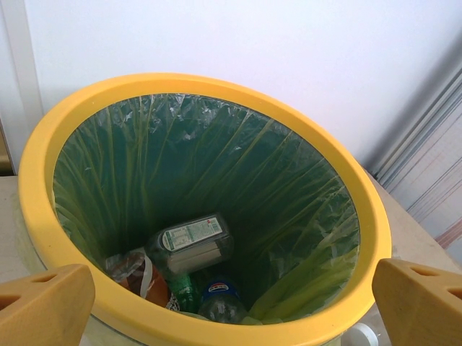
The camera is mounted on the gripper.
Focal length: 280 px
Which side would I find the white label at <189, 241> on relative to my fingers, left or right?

Pretty sure it's left.

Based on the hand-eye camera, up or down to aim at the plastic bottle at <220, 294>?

It has to go down to point at the plastic bottle at <220, 294>.

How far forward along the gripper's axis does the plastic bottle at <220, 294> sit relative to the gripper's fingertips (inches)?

7.1 inches or so.

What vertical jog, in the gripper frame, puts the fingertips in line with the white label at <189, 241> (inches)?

The up/down offset of the white label at <189, 241> from the tool axis, in the tool frame, is 6.7 inches down.

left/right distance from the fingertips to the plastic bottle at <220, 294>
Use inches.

0.5 inches to the left, roughly.

